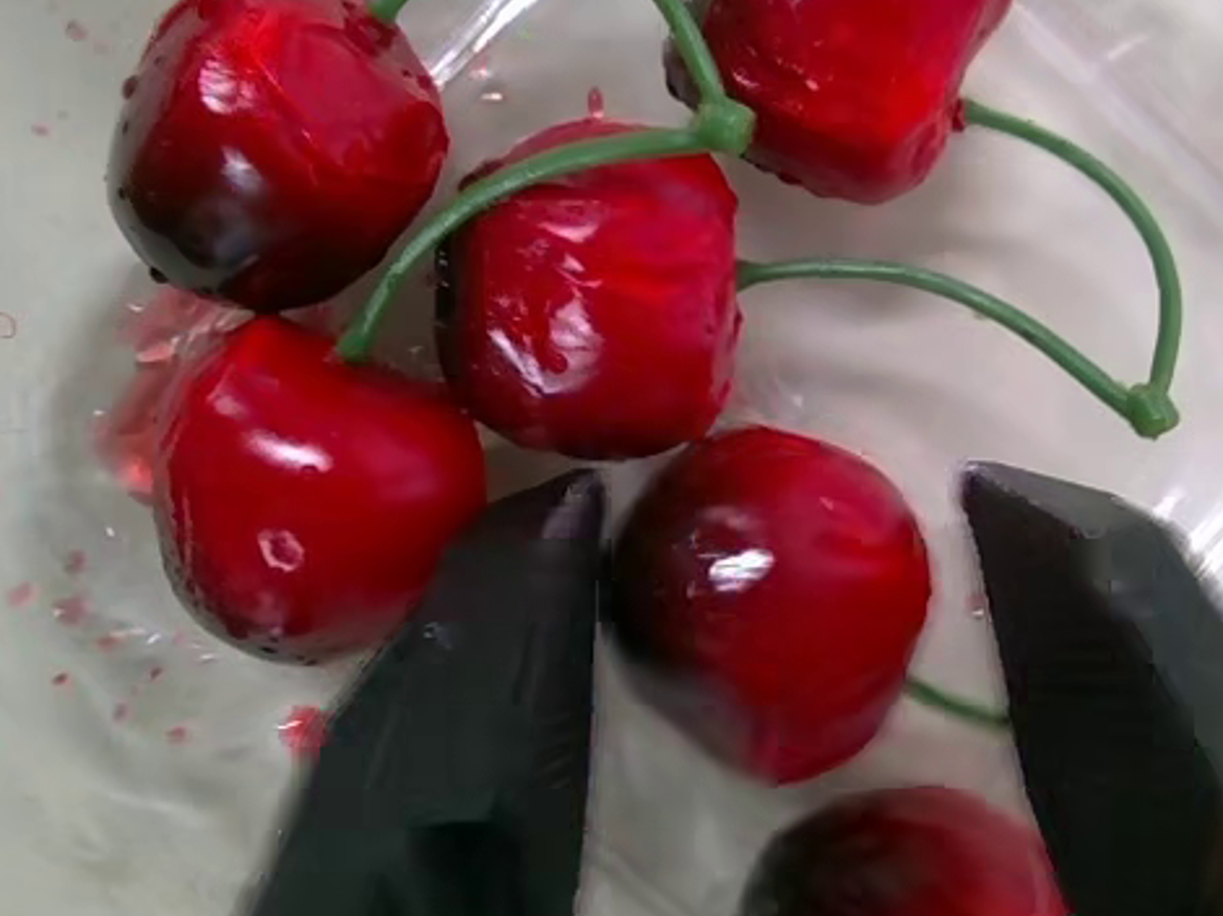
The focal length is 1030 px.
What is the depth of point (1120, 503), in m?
0.083
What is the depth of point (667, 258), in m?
0.082
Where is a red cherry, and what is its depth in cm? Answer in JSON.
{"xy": [282, 128], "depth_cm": 8.1}
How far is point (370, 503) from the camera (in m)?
0.086
